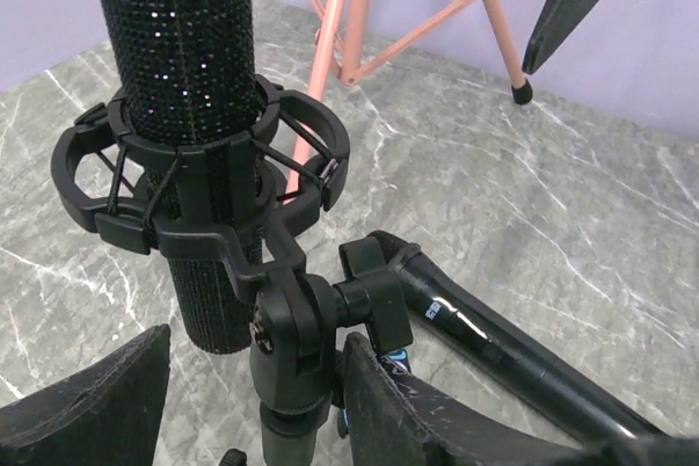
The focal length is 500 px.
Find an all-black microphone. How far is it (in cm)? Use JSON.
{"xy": [483, 336], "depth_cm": 32.8}
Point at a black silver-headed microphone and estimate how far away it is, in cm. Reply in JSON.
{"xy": [183, 41], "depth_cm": 12.7}
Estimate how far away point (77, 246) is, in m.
0.413
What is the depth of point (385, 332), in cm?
12.4
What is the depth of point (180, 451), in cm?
31.0
